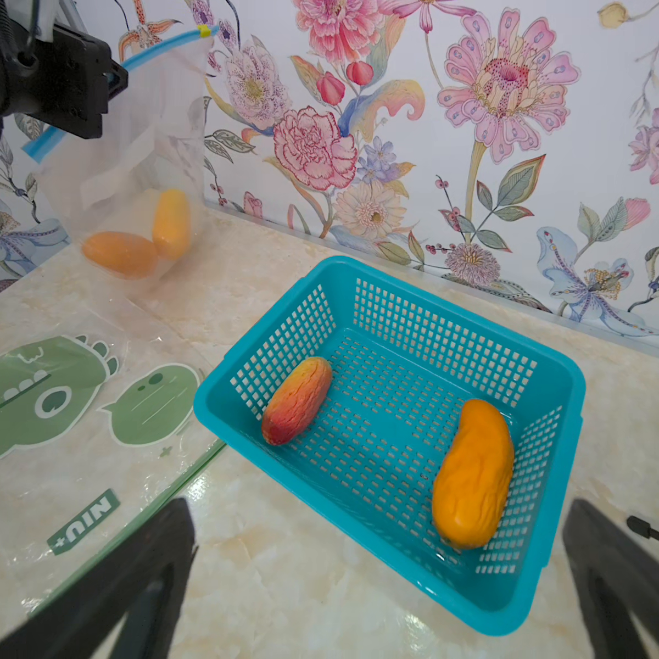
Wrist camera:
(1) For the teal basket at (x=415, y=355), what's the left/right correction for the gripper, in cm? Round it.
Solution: right: 4
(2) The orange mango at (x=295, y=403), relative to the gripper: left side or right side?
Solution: left
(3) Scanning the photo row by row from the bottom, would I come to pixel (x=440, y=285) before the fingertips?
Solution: no
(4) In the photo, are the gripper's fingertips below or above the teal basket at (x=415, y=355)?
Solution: below
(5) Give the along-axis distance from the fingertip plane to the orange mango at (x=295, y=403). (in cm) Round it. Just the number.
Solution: 28
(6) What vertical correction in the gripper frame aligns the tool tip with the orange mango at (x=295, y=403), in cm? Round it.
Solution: down: 19
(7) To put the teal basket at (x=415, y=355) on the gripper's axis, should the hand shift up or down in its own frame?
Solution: down
